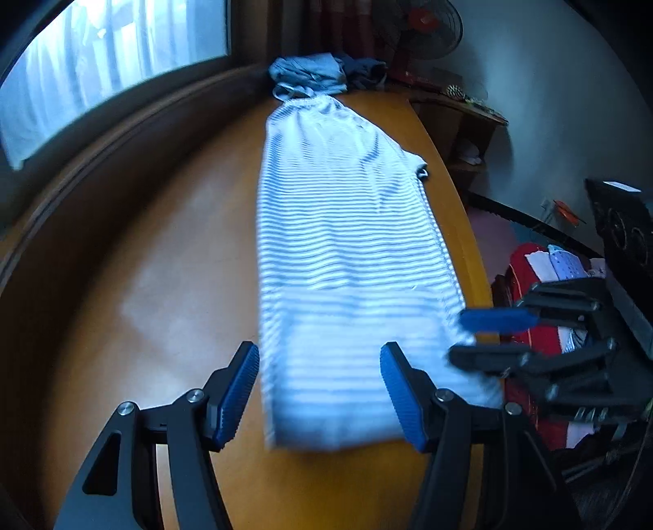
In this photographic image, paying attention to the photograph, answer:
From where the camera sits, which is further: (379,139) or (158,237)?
(379,139)

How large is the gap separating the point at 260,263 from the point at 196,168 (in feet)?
0.833

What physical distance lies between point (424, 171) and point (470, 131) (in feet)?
3.704

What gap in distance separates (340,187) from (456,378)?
0.275 meters

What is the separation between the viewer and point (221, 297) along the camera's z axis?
23.5cm

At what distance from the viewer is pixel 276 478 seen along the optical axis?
0.481 ft

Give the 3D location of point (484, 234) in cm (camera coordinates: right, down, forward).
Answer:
(106.5, -26.2, 139.9)

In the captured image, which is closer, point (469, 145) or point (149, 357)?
point (149, 357)

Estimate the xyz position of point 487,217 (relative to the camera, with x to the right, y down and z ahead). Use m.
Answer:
(1.189, -0.408, 1.507)

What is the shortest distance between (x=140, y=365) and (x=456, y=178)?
1.635 m

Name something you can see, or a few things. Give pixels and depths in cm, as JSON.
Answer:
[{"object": "table", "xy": [163, 285], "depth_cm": 23.6}]

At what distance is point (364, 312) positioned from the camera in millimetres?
232

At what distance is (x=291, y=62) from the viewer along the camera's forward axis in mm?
639

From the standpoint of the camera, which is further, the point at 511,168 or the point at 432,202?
the point at 511,168

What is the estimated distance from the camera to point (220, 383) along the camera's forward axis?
86 mm

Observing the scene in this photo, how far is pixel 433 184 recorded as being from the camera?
1.224ft

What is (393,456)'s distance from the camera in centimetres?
16.1

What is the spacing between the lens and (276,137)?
0.407m
